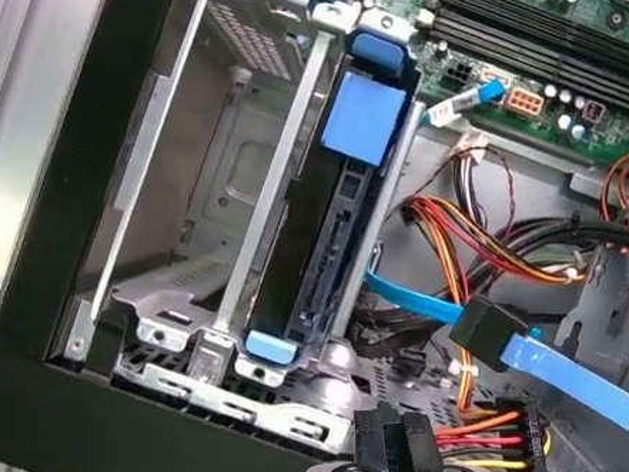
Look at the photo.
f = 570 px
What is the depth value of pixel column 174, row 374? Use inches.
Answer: It's roughly 7.3 inches from the lens.
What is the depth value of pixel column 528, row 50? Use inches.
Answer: It's roughly 12.3 inches from the lens.
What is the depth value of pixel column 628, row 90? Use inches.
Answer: It's roughly 12.1 inches from the lens.
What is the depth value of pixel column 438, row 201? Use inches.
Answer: It's roughly 11.3 inches from the lens.
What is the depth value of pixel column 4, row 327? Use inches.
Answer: It's roughly 7.2 inches from the lens.
